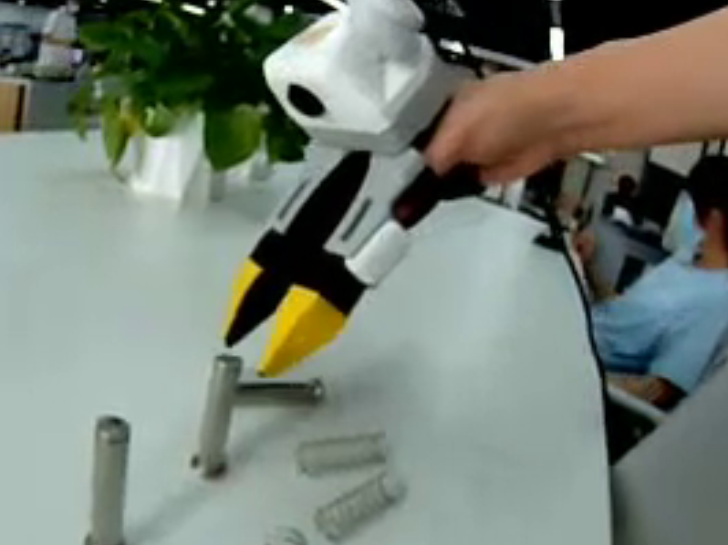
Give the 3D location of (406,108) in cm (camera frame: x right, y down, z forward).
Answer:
(2.3, -7.9, 27.4)

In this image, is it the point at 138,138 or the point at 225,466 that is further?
the point at 138,138

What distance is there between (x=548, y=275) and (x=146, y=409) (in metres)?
0.815

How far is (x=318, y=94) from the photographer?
0.891 ft

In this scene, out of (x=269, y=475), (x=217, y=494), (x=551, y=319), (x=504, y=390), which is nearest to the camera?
(x=217, y=494)

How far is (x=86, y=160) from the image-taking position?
899 mm

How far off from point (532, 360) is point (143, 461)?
1.271ft

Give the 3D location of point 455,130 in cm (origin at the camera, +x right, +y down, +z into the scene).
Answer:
(4.9, -7.3, 29.0)

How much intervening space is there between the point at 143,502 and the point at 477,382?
28.5 centimetres

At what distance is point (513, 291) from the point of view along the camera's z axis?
0.765 metres

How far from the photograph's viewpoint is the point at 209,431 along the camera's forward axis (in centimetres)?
23.3

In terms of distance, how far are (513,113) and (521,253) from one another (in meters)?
0.843

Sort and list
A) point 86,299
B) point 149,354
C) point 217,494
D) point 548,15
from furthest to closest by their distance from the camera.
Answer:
point 548,15
point 86,299
point 149,354
point 217,494

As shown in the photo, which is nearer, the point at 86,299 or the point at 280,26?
the point at 86,299

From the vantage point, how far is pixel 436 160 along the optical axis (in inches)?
11.49

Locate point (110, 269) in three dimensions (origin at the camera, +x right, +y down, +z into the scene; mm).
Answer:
(-206, -6, 446)

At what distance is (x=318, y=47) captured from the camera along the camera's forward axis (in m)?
0.264

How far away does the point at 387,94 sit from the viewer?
10.61 inches

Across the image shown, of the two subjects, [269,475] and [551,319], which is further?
[551,319]

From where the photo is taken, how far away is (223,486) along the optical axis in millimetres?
238

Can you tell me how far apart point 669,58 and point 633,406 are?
854 millimetres

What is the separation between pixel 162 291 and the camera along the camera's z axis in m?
0.432

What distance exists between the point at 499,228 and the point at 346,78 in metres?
1.098
